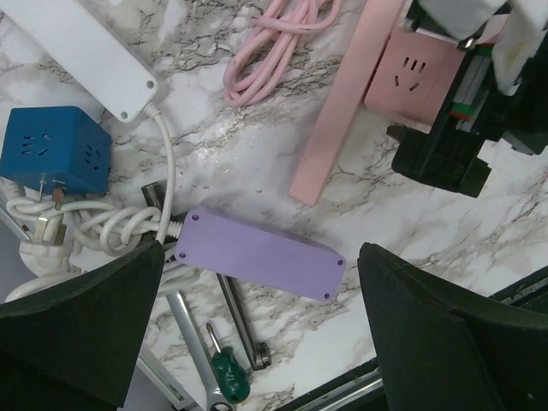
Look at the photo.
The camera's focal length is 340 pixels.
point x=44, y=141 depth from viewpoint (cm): 26.5
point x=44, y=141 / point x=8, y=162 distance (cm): 3.2
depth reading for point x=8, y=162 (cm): 26.3
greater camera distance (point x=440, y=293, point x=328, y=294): point x=328, y=294
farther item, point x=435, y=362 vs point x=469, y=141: point x=469, y=141
